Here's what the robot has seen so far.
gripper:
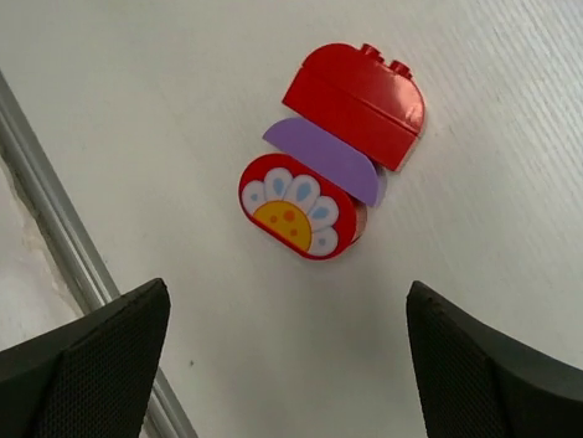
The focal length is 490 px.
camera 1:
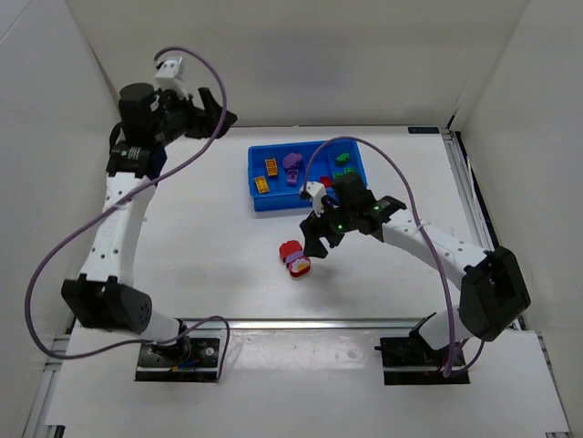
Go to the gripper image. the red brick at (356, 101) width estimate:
4 cm
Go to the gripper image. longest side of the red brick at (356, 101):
6 cm
